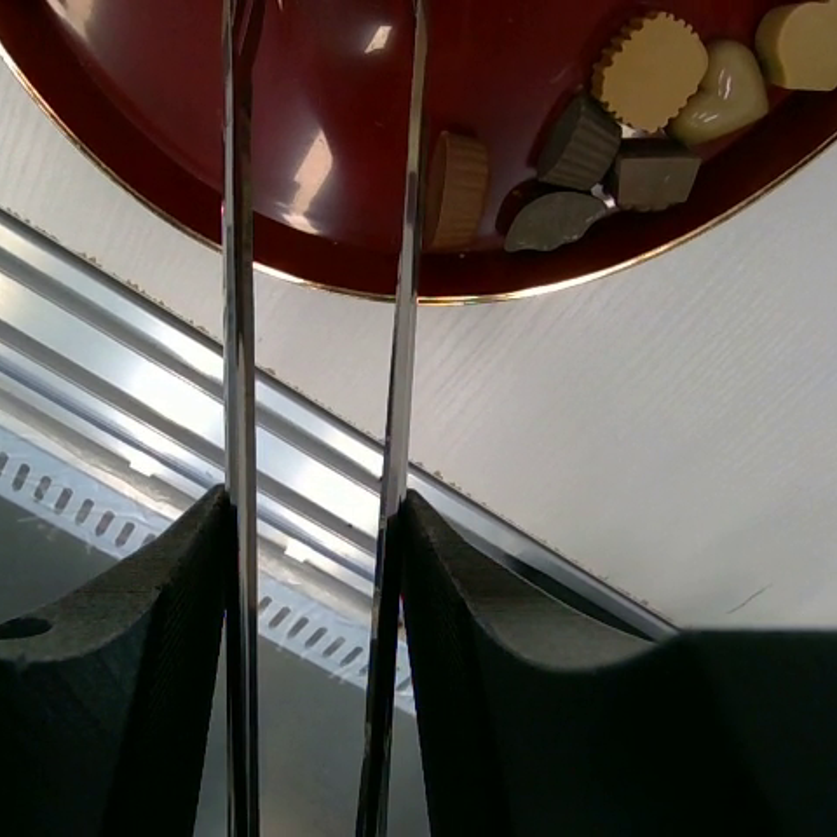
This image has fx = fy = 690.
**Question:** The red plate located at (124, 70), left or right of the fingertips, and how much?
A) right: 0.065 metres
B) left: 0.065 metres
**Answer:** B)

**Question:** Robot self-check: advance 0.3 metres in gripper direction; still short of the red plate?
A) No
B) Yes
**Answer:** A)

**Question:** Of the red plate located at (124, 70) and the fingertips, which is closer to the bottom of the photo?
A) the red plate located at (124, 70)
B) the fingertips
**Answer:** B)

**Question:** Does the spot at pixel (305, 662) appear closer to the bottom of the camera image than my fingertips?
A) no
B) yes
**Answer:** B)

